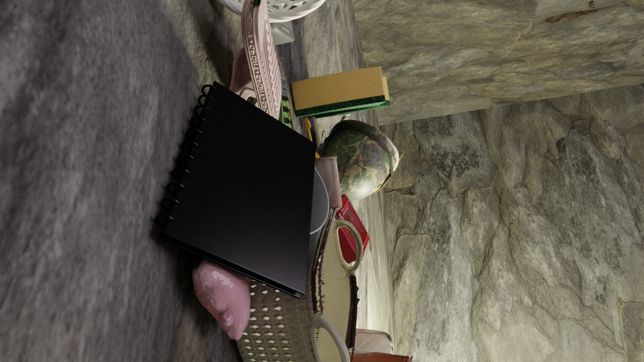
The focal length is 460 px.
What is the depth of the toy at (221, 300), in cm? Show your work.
Opposite edges: (195, 265), (247, 326)
Actual size across the line of sight ~ 8.5 cm
Size in pixels = sqrt((247 - 195)**2 + (326 - 265)**2) = 80 px
Depth = focal length * actual size / size in pixels = 460 * 8.5 / 80 = 48.9 cm
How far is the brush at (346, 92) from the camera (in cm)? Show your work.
Opposite edges: (293, 102), (387, 86)
Actual size across the line of sight ~ 22.5 cm
Size in pixels = sqrt((387 - 293)**2 + (102 - 86)**2) = 95 px
Depth = focal length * actual size / size in pixels = 460 * 22.5 / 95 = 108.9 cm
